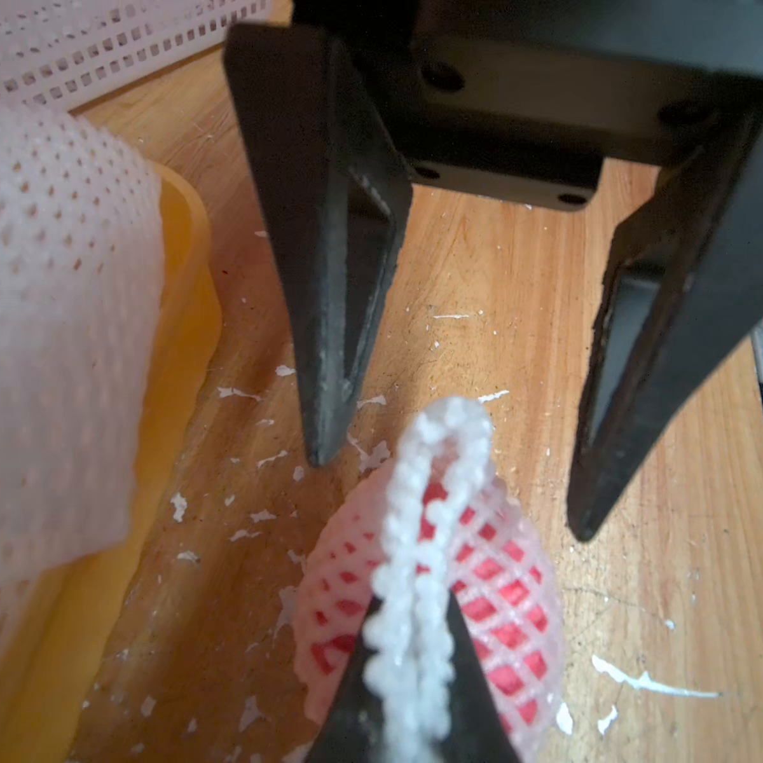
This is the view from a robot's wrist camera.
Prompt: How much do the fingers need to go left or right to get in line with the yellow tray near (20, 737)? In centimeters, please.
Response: Left: 11 centimetres.

